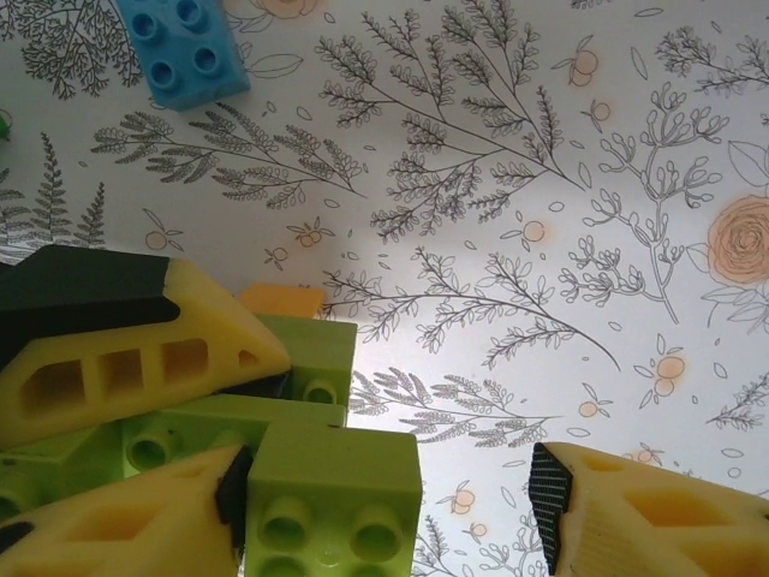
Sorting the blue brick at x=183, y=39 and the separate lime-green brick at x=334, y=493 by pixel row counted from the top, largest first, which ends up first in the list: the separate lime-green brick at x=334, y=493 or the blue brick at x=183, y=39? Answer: the separate lime-green brick
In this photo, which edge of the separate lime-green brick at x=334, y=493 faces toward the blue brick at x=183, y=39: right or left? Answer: left
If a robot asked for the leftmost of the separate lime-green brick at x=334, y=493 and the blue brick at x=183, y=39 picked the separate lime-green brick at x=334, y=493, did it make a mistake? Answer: yes
